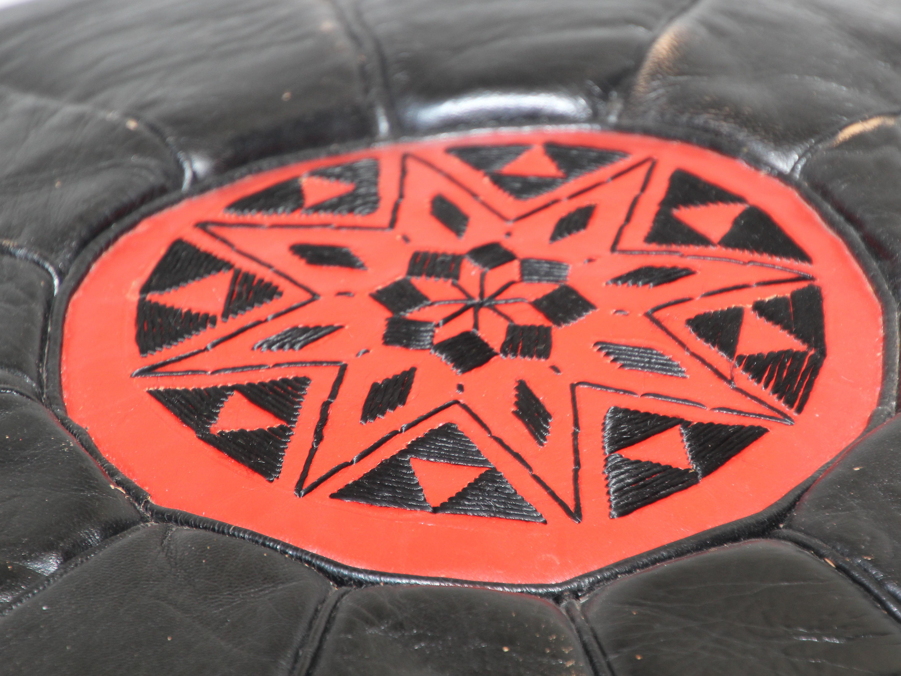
Question: Depth estimate for the red leather medallion located at column 480, row 352, please. Report lengths in m.
Answer: About 0.365 m.

Question: between the spot at pixel column 413, row 125 and the spot at pixel column 591, row 529 which is further from camera
Answer: Farther: the spot at pixel column 413, row 125

Question: Determine whether the spot at pixel column 490, row 194 is located at a distance greater than 0.3 m from the camera. Yes or no?
Answer: Yes.

